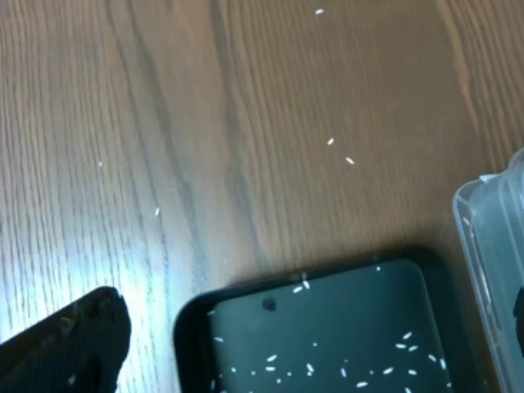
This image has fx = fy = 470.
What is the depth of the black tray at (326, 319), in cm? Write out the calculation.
True size ≈ 20.6 cm
Opposite edges: (174, 334), (464, 324)
Apparent size = √((464 − 174)² + (334 − 324)²) = 290 px
Distance = focal length × true size ÷ apparent size = 470 × 20.6 ÷ 290 = 33.4 cm
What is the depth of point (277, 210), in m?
0.347
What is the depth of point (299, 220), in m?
0.346
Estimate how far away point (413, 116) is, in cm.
37.1
